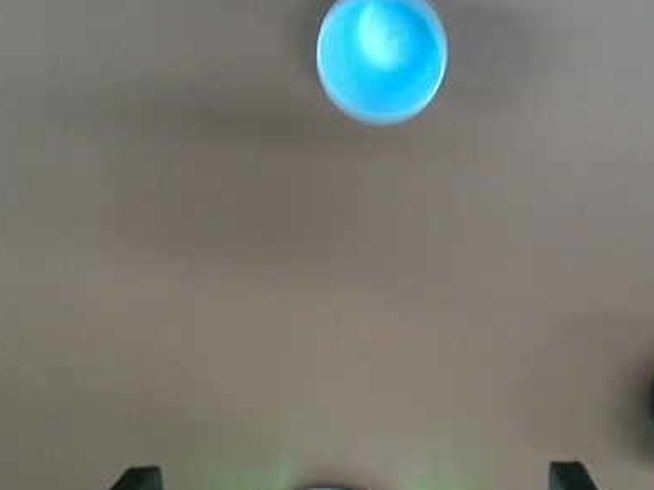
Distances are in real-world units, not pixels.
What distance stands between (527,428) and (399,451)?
0.132 metres

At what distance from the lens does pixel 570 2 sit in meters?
0.417

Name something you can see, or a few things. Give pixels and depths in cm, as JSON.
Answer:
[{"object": "empty blue cup", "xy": [383, 53], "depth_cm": 44.5}]

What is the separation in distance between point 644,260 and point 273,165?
0.998ft

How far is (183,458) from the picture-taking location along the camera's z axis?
2.400 feet

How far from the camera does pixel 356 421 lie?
2.128 ft

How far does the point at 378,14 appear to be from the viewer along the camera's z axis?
433mm

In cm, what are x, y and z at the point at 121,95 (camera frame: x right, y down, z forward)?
(-15.8, -11.6, 52.7)

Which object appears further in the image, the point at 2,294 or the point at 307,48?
the point at 2,294

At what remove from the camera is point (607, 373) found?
55.6 centimetres

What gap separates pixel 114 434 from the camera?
73.5 centimetres

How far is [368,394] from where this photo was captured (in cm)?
62.7

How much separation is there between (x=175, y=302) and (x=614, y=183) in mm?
395

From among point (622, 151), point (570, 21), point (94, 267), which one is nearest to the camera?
point (570, 21)

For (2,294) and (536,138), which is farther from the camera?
(2,294)

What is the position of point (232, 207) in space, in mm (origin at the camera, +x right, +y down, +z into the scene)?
(-76, -31, 557)

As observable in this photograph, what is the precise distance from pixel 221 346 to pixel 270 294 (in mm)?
84

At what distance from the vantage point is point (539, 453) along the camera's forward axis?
2.037 feet
